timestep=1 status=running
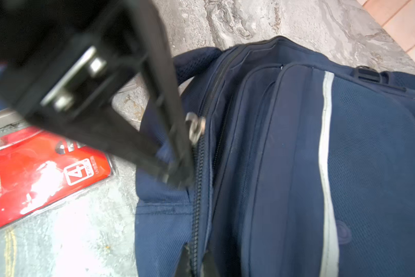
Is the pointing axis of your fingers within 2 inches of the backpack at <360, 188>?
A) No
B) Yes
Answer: A
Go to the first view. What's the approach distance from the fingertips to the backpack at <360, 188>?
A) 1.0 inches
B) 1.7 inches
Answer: B
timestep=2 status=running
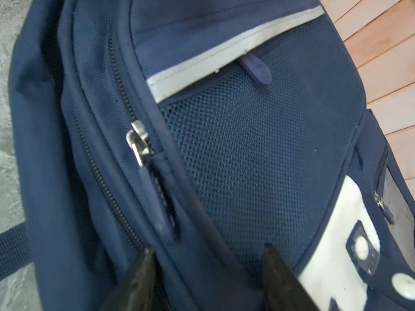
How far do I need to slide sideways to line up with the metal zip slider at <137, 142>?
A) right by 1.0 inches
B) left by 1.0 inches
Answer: B
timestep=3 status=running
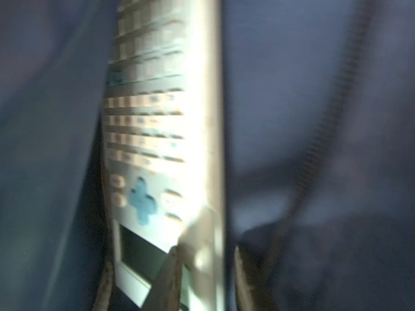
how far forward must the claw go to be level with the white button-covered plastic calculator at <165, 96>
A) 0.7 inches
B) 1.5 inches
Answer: B
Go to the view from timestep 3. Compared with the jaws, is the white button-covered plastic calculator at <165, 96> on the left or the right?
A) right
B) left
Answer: B
